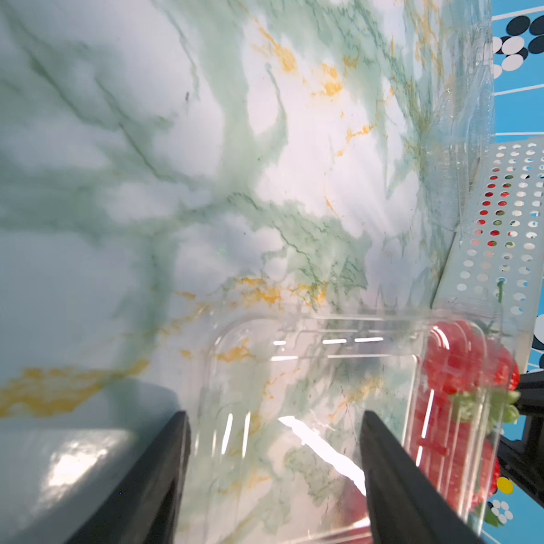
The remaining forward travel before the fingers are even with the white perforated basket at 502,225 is 0.254 m.
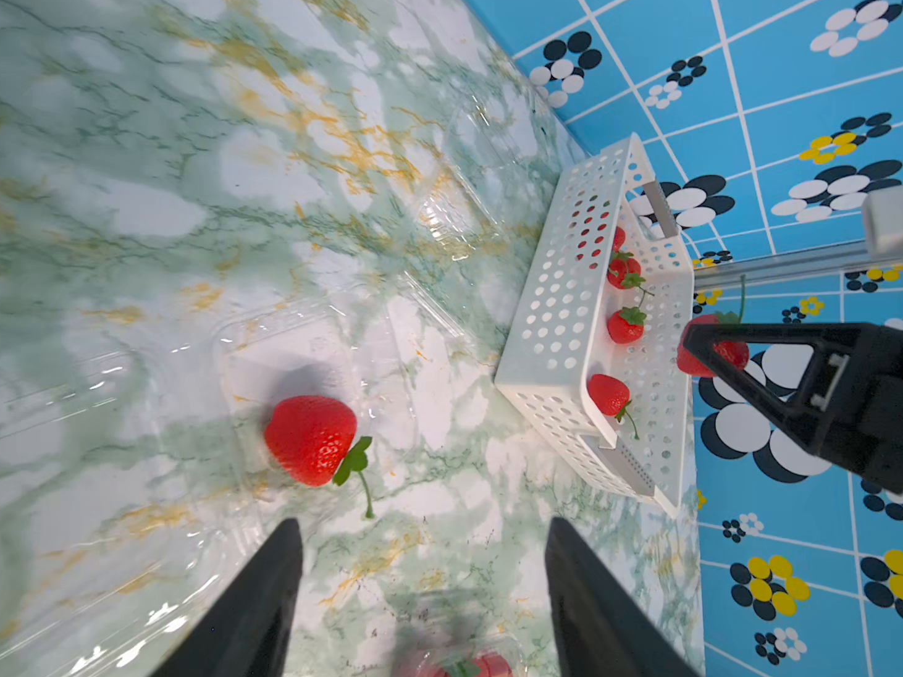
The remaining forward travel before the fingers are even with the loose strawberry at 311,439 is 0.088 m.
